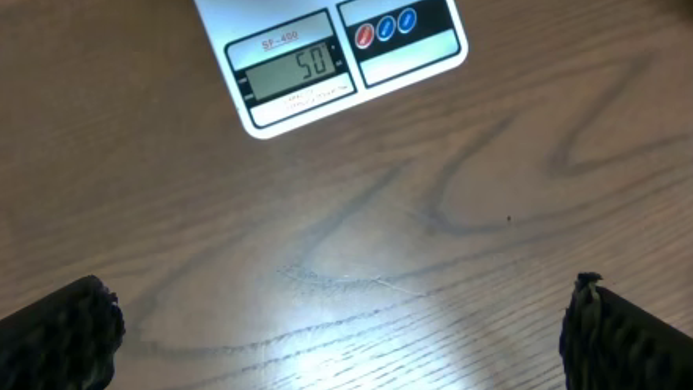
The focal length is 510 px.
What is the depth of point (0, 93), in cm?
31.2
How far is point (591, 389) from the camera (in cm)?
9.4
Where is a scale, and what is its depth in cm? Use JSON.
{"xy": [327, 7], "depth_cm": 31.3}
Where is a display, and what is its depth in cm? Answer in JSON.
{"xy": [305, 65], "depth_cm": 31.4}
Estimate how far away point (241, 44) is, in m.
0.307
